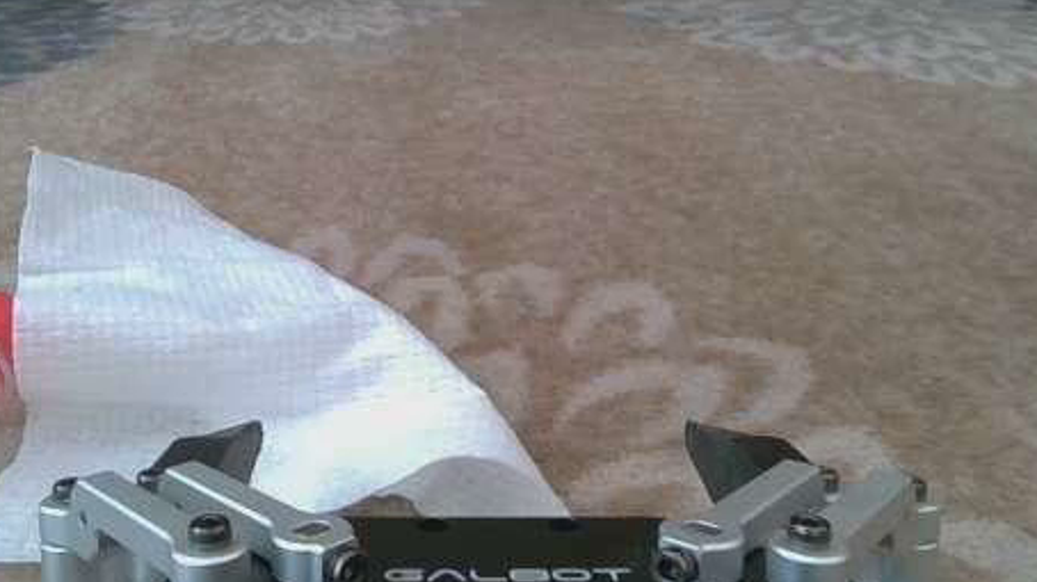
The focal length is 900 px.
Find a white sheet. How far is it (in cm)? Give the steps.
Pixel: (218, 352)
Edge pixels: (17, 357), (521, 445)
Size in the image = √((521 − 17)² + (445 − 357)²) = 512 px
Real size ≈ 14.8 cm
Depth = focal length × real size / size in the image = 900 × 14.8 / 512 = 26.0 cm
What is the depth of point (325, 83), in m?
0.564
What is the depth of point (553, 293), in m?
0.345
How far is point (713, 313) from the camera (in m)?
0.333
